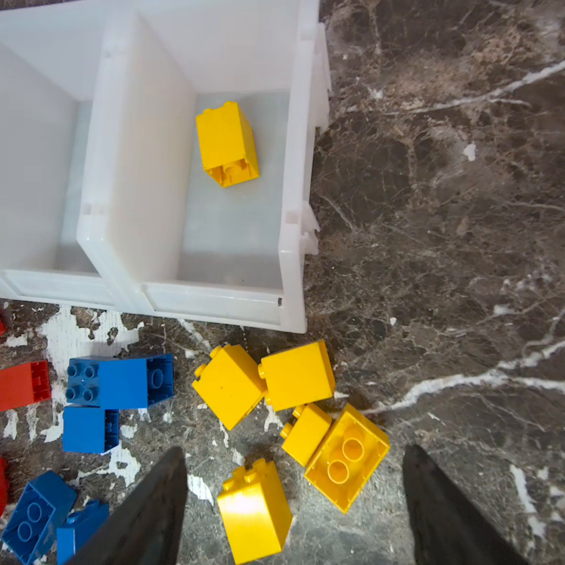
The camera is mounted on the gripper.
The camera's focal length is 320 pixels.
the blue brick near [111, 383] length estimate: 8.1 centimeters.
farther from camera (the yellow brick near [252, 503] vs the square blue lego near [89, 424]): The square blue lego.
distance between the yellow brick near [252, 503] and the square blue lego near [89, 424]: 14.2 centimeters.
